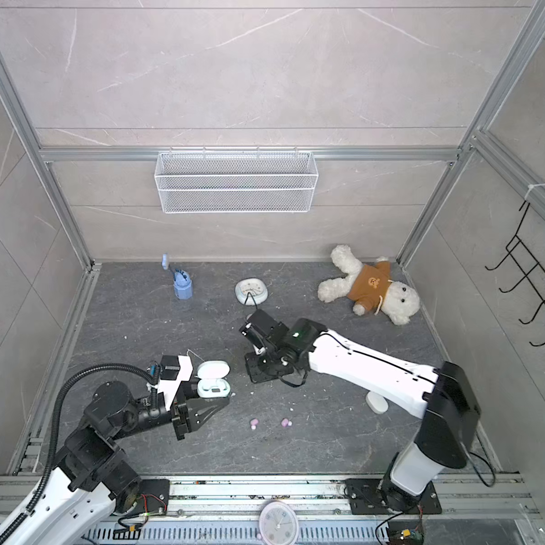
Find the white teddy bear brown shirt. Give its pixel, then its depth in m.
(372, 285), 1.057 m
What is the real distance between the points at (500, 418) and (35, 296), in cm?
127.5
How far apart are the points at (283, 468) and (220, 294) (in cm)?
56.4
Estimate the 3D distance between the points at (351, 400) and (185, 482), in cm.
47.5
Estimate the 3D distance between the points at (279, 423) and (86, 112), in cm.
95.4
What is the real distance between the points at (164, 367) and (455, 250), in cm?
95.8
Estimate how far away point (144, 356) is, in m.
0.99
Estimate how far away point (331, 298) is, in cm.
107.2
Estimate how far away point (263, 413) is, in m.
0.88
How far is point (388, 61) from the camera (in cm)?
78.0
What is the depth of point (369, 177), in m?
1.02
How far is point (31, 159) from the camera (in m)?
0.92
